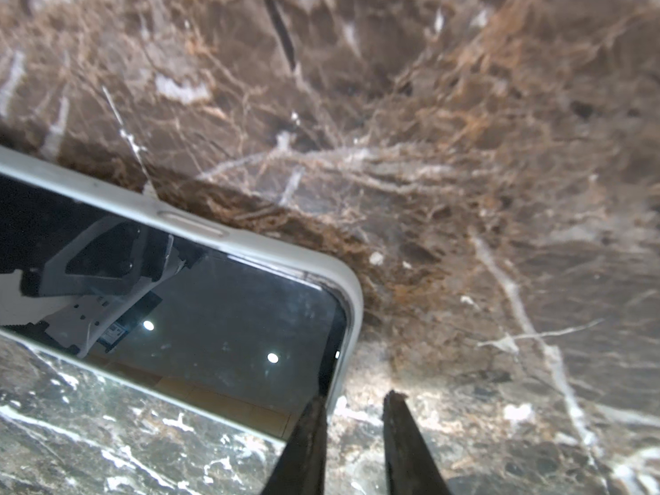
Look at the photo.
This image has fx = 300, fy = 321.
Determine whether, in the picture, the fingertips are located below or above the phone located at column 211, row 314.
Below.
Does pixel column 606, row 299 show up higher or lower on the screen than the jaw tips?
Higher.
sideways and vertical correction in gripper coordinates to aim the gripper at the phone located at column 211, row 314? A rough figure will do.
47 millimetres left, 22 millimetres up.
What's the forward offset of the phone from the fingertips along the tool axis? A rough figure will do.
17 millimetres.
